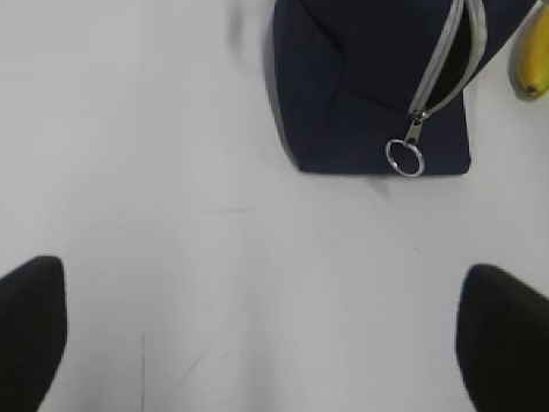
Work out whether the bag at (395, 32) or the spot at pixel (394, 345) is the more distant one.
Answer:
the spot at pixel (394, 345)
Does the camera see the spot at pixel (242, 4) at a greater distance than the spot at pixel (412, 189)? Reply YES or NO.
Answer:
YES
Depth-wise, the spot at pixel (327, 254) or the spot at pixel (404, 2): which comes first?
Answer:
the spot at pixel (404, 2)
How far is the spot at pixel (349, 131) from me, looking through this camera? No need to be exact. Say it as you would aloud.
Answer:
fifteen inches
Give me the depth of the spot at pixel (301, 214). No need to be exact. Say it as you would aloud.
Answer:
sixteen inches
